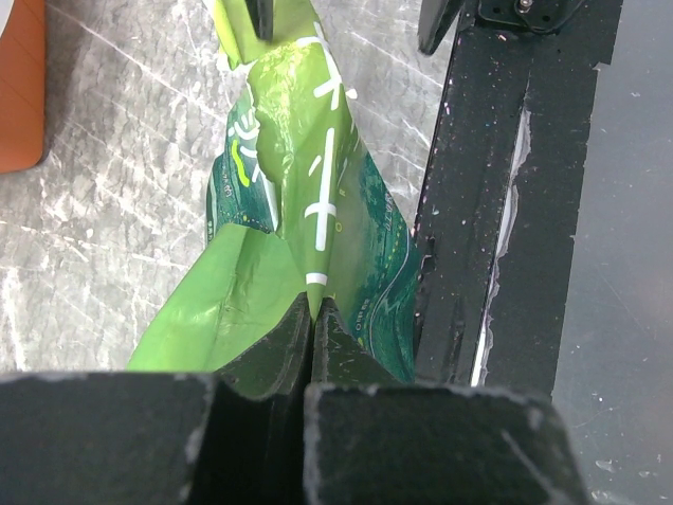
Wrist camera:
camera-to-surface at [418, 52] minus camera-to-surface at [658, 469]? (Unit: cm)

7.1 centimetres

How far does the camera sit from the surface at [488, 172]? (Unit: cm)

32.2 centimetres

how far away is the surface at [181, 304] from the camera in this shot
(Unit: cm)

17.8 centimetres

What depth would a depth sensor at the camera report for the surface at [17, 145]? (Unit: cm)

31.7 centimetres

What's the camera's distance to the surface at [342, 329]? (Unit: cm)

10.9 centimetres

Camera distance of the surface at [439, 34]? (Unit: cm)

14.1 centimetres

Taking depth into account, what's the distance between the surface at [418, 52] and the surface at [658, 469]? (Unit: cm)

35.4 centimetres

